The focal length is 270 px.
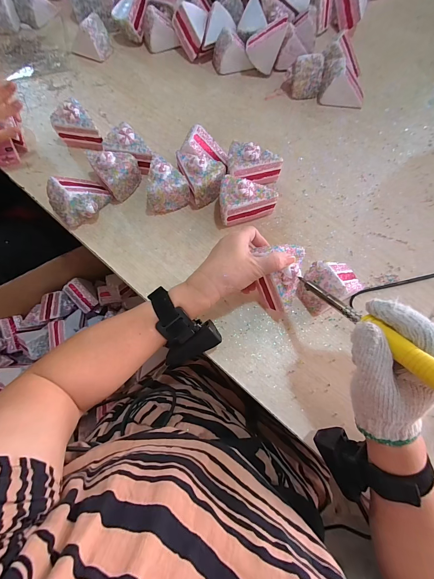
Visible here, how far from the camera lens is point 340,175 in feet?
1.590

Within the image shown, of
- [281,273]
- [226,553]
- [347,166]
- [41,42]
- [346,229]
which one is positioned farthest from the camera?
[41,42]

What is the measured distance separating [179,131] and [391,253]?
0.439 metres

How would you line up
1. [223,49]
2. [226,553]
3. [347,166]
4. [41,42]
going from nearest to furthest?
[226,553], [347,166], [223,49], [41,42]

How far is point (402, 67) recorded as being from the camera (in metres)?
0.581

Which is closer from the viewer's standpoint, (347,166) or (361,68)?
(347,166)

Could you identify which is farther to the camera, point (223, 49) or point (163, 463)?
point (223, 49)

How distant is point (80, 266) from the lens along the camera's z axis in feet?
2.294

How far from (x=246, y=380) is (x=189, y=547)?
205mm

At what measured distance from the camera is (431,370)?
199mm

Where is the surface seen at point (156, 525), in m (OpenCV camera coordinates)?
(-0.037, 0.145, 0.167)

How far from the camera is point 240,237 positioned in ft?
1.107

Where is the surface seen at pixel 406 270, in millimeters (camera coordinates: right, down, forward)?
(291, -29, 416)

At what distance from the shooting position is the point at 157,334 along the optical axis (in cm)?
30.3

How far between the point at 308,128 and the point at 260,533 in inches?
23.89

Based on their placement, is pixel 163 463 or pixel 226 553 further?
pixel 163 463

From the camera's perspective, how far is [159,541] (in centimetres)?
16.0

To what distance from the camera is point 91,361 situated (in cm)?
27.9

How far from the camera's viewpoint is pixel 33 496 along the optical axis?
156 millimetres

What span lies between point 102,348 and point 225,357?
0.537 feet

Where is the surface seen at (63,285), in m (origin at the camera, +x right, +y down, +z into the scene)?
(-0.396, -0.011, 0.701)

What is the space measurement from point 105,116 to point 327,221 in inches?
18.82

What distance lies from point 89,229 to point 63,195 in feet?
0.214
